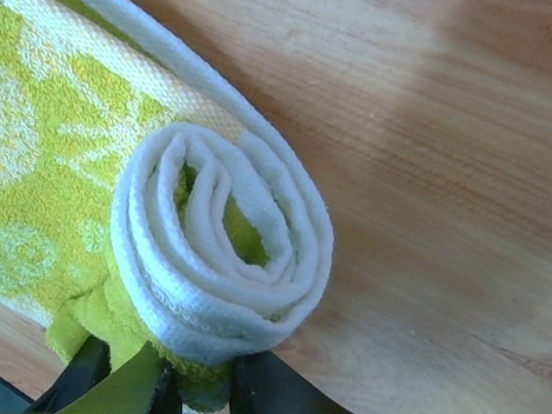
How far forward until the jaws are level with the towel located at 69,153?
A: 23 millimetres
B: 11 millimetres
A

What lateral offset separates the towel located at 69,153 from the gripper's fingertips?
A: right by 35 millimetres
B: left by 35 millimetres
B

